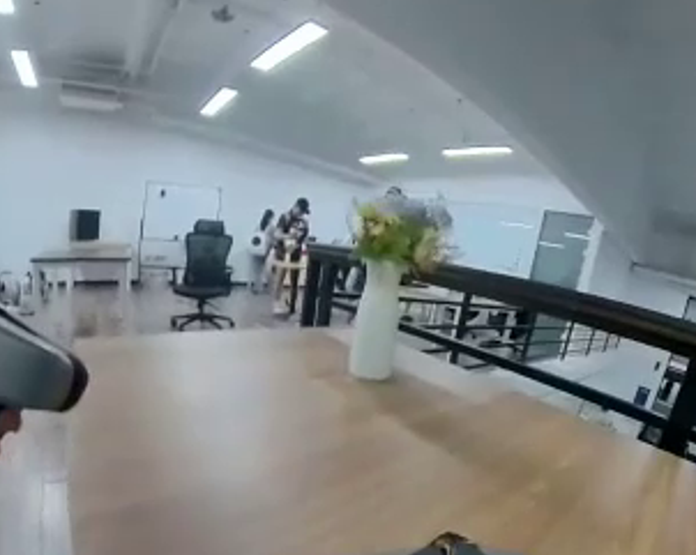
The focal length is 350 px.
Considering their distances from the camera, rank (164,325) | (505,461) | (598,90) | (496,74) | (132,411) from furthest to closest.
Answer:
(164,325), (598,90), (496,74), (132,411), (505,461)

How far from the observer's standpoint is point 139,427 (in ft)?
1.361

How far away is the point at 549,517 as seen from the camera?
0.887ft

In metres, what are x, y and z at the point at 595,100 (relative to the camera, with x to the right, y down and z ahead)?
(1.937, -1.653, 2.460)

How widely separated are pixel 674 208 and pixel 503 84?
12.661 ft

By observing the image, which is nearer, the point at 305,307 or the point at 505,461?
the point at 505,461

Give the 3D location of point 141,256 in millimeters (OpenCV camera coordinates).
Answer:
(-3183, -430, 5453)

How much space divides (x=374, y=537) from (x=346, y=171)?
659.3 cm

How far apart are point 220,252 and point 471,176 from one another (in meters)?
4.119

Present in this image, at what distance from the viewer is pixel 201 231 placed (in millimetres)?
3855

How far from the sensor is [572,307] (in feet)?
2.298

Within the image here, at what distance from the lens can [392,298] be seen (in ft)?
2.258

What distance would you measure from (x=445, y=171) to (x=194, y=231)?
4078 mm

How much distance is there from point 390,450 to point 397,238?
1.230 ft

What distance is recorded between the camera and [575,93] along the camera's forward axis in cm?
238.1

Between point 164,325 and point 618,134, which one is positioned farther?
point 164,325

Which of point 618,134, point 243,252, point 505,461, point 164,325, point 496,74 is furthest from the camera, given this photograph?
point 243,252

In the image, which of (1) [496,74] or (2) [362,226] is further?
(1) [496,74]

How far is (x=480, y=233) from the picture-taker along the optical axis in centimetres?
547.3

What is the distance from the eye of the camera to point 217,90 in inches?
201.13

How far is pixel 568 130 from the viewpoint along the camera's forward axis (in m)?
2.635

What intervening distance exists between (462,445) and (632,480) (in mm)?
271

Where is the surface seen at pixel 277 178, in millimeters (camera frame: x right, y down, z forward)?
(-1235, -1723, 6393)
